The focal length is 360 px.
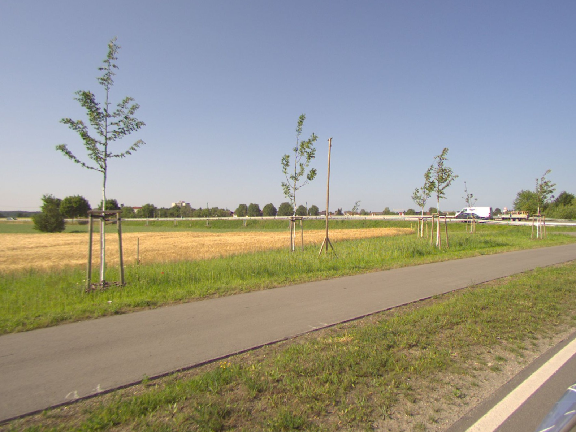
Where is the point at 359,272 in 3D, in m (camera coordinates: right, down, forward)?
(2.16, 1.62, 10.73)

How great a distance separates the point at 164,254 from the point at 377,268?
9.47 metres

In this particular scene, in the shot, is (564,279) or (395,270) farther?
(395,270)

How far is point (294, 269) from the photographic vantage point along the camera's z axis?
11193 mm

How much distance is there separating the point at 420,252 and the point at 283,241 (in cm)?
979

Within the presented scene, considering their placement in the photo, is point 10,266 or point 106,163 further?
point 10,266

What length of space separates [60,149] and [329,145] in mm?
8818

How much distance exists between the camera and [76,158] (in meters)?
8.17

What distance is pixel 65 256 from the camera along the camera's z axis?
1488 centimetres

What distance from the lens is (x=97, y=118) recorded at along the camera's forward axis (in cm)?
801

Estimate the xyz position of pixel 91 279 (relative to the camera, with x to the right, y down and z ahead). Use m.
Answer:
(-4.46, 1.39, 8.21)

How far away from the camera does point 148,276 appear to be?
942cm

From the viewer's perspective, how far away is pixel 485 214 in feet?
194

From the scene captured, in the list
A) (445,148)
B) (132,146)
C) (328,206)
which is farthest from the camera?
(445,148)

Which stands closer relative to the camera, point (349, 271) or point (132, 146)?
point (132, 146)

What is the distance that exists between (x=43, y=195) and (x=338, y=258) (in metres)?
64.6

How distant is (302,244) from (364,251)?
7793 millimetres

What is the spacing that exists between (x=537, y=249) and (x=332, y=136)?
1202 cm

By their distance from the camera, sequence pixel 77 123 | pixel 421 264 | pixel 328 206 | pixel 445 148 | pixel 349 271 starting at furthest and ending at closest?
1. pixel 445 148
2. pixel 328 206
3. pixel 421 264
4. pixel 349 271
5. pixel 77 123

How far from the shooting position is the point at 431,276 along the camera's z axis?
9.65 metres

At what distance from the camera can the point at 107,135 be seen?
858 cm

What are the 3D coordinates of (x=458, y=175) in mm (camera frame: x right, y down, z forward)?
(8865, -2031, 18470)

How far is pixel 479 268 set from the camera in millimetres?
10959
